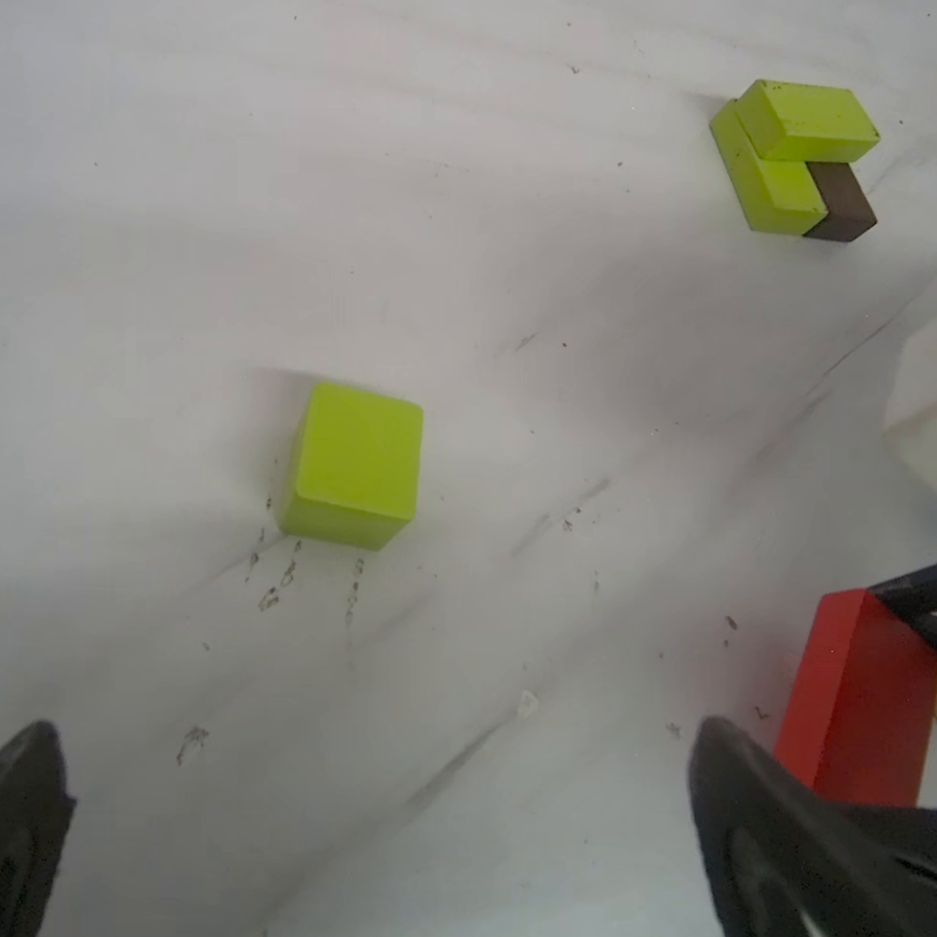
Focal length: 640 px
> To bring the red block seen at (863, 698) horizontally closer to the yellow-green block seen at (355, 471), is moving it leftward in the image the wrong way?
no
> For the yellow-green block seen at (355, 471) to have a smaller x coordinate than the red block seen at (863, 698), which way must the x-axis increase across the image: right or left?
right
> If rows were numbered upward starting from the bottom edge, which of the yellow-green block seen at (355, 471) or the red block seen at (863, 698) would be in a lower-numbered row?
the red block
